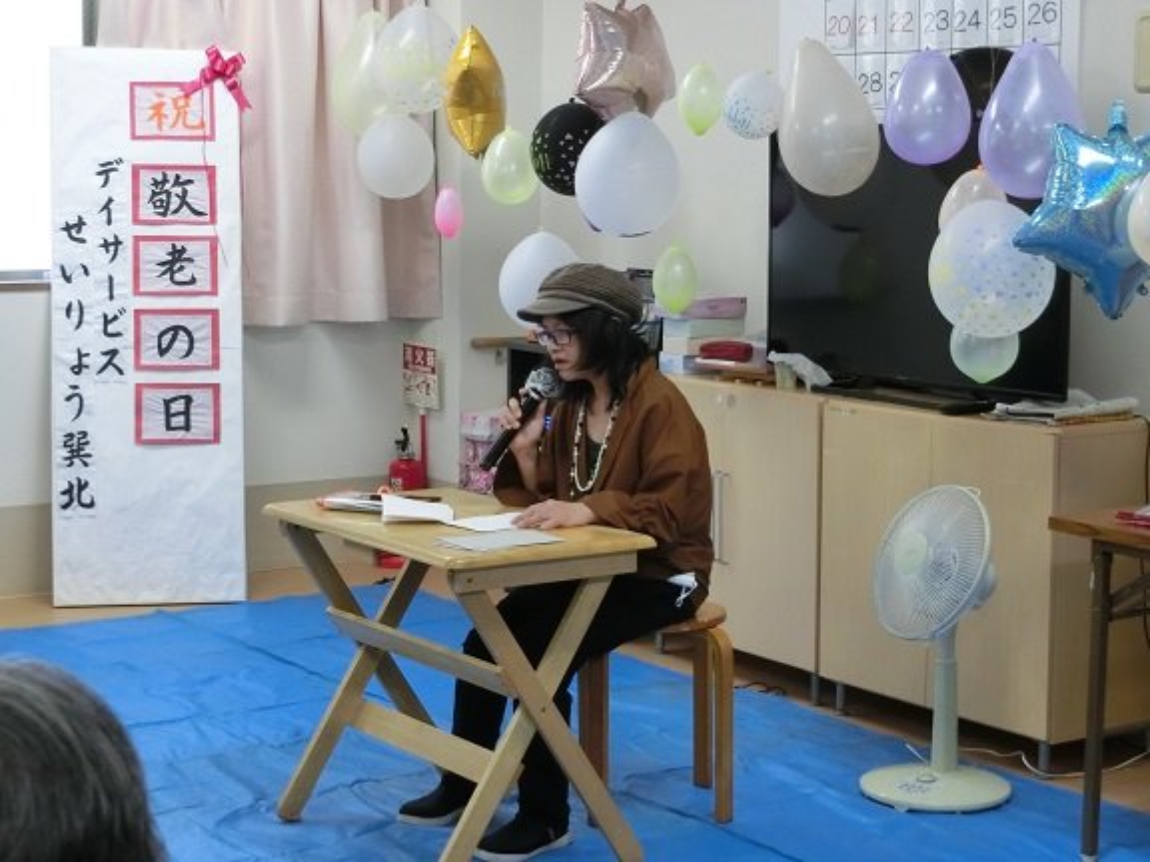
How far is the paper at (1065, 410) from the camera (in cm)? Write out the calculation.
Edge pixels: (990, 414), (1136, 398)
Actual size ≈ 35.6 cm
Size in pixels = √((1136 − 990)² + (414 − 398)²) = 147 px
Focal length ≈ 2320 px
Depth = focal length × actual size / size in pixels = 2320 × 35.6 / 147 = 561.9 cm
